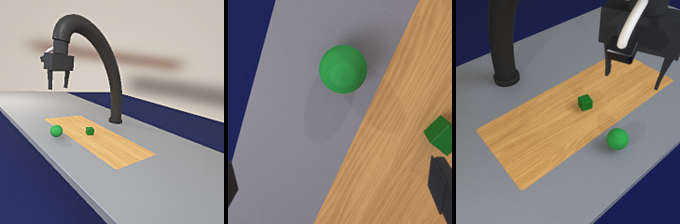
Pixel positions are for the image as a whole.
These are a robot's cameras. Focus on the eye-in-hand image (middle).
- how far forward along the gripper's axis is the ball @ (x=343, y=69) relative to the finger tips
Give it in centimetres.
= 16.9
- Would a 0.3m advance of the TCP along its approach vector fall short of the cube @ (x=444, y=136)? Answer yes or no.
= no
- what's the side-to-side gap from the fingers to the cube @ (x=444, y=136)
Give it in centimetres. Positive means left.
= -13.4
